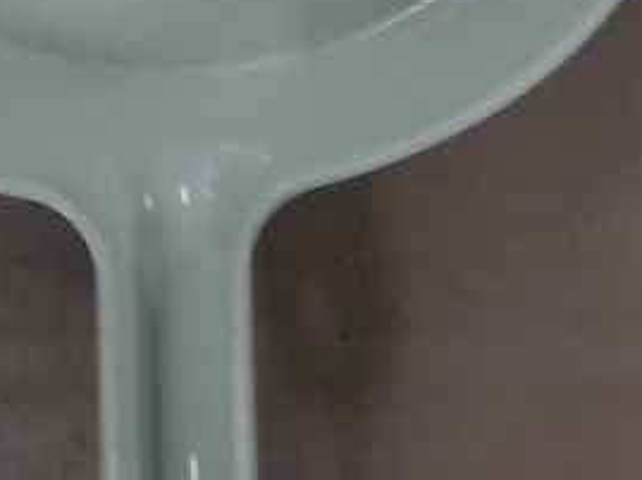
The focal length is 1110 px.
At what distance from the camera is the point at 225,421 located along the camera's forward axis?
213 millimetres

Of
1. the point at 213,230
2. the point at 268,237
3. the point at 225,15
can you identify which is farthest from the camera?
the point at 268,237

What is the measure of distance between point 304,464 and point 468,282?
0.216ft

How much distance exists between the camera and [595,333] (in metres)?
0.299

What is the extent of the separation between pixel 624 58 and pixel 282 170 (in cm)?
11.0

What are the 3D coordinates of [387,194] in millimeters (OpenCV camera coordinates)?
(17, -12, 283)

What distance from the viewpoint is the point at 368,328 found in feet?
0.964

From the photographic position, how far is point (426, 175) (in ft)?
0.927

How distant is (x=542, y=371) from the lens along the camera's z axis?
11.88 inches

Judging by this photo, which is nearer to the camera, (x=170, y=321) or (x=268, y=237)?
(x=170, y=321)

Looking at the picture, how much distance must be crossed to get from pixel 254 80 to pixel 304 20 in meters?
0.019

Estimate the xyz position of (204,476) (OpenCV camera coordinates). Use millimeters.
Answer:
(-22, 45, 217)

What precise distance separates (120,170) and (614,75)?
5.18 inches

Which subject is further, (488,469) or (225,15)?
(488,469)

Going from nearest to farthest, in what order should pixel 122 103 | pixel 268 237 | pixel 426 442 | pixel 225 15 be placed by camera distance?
1. pixel 122 103
2. pixel 225 15
3. pixel 268 237
4. pixel 426 442

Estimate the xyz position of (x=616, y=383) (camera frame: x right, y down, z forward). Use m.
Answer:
(0.078, 0.037, 0.305)

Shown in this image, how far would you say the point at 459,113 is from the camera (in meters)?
0.218

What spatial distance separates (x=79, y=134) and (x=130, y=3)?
52 millimetres

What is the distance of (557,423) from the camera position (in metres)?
0.307

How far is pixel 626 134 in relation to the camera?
28.3cm

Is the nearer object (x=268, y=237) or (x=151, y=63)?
(x=151, y=63)

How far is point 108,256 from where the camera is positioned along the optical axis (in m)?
0.208

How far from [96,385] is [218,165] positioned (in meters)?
0.103
